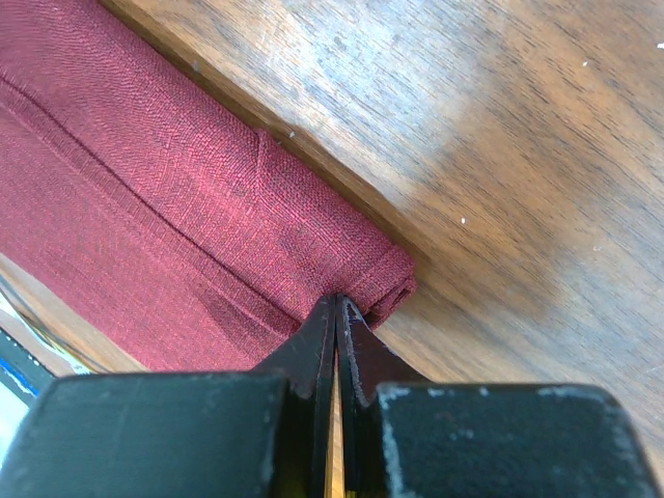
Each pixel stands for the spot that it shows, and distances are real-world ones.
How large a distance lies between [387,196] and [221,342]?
0.118 metres

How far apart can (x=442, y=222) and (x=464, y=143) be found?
0.025m

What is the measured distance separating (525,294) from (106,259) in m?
0.200

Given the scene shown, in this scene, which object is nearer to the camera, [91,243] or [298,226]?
[298,226]

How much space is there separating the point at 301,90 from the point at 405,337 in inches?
3.77

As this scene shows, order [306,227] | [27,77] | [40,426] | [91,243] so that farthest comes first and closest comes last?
1. [91,243]
2. [27,77]
3. [306,227]
4. [40,426]

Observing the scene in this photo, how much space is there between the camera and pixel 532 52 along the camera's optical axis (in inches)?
3.78

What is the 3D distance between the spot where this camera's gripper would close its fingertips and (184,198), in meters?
0.072

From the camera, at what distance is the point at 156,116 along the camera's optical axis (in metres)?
0.142

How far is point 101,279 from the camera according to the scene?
0.727ft

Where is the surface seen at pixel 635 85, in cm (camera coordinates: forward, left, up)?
(9.1, -6.6, 3.8)

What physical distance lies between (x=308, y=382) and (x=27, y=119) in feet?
0.611

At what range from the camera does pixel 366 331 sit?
0.107 m

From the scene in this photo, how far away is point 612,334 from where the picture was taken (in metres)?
0.120

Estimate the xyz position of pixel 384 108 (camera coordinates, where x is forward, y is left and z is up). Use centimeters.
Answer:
(11.8, -1.3, 4.3)

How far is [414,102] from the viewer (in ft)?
0.373

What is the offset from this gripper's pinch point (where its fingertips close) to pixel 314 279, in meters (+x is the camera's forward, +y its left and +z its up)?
(-0.005, 0.008, 0.009)

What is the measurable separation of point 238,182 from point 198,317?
89 millimetres

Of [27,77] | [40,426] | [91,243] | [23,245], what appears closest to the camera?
[40,426]

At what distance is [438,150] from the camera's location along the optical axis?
0.385ft

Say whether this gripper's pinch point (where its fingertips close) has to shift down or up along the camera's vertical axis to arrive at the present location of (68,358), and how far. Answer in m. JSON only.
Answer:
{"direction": "down", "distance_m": 0.066}

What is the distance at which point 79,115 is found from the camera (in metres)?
0.163

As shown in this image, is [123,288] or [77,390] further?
[123,288]

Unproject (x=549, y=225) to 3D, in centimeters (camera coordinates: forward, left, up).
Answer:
(11.3, -5.8, 0.8)

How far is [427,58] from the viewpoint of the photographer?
107 mm

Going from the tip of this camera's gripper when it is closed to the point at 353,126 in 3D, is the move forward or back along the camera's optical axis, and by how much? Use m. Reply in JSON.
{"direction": "back", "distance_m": 0.024}

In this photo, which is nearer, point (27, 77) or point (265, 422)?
point (265, 422)
